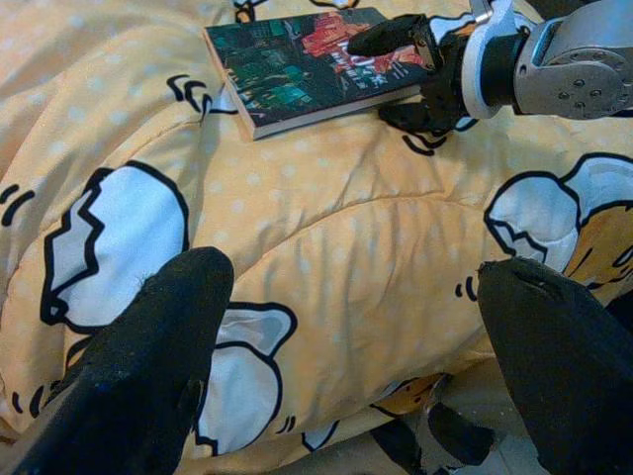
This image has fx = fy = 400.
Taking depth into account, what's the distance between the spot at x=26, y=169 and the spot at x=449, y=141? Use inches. The direct distance between the spot at x=26, y=169 and the spot at x=449, y=141 works out to 13.2 inches.
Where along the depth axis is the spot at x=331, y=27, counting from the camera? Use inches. Measured from the camera, the spot at x=331, y=27 is 16.9 inches away.
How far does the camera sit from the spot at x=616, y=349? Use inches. Relative to the camera, the spot at x=616, y=349 sits at a depth of 2.5 inches.
